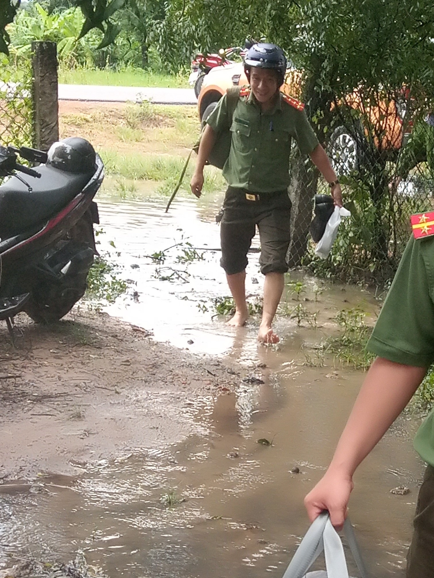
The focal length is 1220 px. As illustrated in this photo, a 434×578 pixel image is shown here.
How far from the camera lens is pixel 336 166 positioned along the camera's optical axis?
9.87 meters

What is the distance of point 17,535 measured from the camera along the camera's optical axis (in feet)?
14.6

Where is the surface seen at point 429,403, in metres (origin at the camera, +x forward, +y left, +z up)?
(6.32, -1.12, -0.60)

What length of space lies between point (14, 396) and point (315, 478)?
1.76 metres

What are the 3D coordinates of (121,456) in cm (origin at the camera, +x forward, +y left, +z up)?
(541, 42, -75)

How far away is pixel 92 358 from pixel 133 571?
2909 millimetres

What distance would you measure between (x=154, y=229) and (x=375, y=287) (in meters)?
2.96

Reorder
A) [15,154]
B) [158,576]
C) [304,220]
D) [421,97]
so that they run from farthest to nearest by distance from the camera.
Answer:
[304,220] → [421,97] → [15,154] → [158,576]

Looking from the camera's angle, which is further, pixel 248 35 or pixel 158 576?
pixel 248 35

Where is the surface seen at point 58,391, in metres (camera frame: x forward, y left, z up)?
(6.36, 0.82, -0.53)

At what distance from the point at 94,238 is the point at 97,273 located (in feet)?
3.07

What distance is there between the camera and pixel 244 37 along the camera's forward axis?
952 cm

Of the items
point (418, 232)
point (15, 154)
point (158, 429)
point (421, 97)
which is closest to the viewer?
point (418, 232)

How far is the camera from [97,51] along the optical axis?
3.04m

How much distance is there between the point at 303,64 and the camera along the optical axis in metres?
9.40

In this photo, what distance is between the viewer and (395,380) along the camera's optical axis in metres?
2.69

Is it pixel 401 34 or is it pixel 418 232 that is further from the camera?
pixel 401 34

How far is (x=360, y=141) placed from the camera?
961 cm

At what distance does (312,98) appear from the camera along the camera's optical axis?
9.74 meters

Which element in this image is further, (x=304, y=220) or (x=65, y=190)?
(x=304, y=220)

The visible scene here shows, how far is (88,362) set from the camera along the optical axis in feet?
22.8

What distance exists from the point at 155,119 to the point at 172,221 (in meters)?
10.2

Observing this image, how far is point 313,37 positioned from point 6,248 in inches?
117
